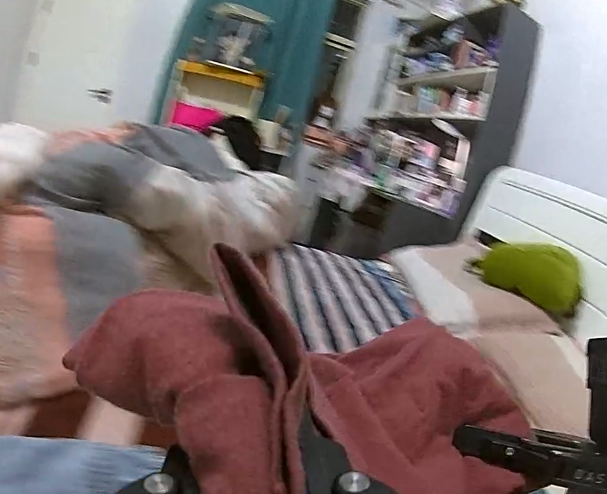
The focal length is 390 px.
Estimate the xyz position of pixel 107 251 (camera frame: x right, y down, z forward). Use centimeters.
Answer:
(-28.3, 0.0, 51.3)

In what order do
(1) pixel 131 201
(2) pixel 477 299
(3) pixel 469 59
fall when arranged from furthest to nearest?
(3) pixel 469 59 > (2) pixel 477 299 > (1) pixel 131 201

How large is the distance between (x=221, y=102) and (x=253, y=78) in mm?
293

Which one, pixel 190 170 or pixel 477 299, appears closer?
pixel 190 170

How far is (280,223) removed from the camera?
121.7 centimetres

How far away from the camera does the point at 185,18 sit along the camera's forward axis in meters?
2.501

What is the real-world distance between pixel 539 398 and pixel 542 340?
266mm

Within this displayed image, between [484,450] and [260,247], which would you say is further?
[260,247]

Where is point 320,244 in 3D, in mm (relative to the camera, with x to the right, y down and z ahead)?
(120, -17, 2784)

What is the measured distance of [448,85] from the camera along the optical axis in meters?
2.067

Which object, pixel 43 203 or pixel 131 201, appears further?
pixel 131 201

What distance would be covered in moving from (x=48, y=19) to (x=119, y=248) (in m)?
3.175

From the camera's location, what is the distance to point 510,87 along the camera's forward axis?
1.600 meters

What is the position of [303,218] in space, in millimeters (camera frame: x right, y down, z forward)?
(5, -221, 3041)

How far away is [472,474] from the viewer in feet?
0.609

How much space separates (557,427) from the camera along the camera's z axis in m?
0.631

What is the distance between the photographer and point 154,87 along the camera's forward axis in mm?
2699

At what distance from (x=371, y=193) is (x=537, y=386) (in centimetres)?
134.3

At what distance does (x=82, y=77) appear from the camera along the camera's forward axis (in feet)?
8.328

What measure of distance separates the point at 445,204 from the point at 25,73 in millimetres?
3268

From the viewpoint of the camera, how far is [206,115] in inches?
98.54

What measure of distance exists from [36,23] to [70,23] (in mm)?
334

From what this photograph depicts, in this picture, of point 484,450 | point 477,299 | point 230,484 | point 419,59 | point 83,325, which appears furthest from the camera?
point 419,59
